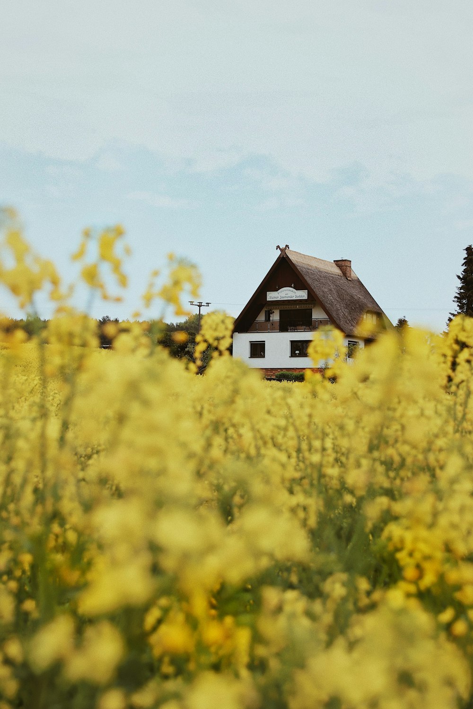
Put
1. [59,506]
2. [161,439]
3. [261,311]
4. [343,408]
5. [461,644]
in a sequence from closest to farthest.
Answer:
[161,439] < [461,644] < [59,506] < [343,408] < [261,311]

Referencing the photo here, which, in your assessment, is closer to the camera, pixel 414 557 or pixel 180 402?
pixel 414 557

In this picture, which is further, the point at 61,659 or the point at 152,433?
the point at 61,659

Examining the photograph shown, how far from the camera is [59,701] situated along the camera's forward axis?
2.41 m

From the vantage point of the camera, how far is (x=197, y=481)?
9.60 feet

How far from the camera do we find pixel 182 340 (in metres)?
3.60

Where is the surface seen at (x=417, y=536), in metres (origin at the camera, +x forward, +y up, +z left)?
(3.08, -0.94, -0.94)

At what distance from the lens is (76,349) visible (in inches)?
121

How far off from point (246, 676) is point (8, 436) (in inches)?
73.6

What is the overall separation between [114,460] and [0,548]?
6.67 feet

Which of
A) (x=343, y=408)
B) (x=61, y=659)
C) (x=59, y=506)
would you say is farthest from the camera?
(x=343, y=408)

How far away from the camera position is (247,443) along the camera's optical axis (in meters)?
3.69

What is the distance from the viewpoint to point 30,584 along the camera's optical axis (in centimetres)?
318

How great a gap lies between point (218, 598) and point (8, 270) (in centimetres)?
204

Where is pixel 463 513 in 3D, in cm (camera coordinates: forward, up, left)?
(298, -80, -114)

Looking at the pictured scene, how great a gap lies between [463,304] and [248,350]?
12539 millimetres

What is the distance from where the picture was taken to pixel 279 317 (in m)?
35.7

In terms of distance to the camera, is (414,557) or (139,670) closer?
(139,670)

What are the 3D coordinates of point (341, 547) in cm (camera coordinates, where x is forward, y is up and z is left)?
(339, -110, -60)

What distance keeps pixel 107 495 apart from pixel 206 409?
2.96ft

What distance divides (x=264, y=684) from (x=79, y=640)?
0.95 m

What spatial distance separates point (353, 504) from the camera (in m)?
4.32

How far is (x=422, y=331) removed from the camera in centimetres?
523
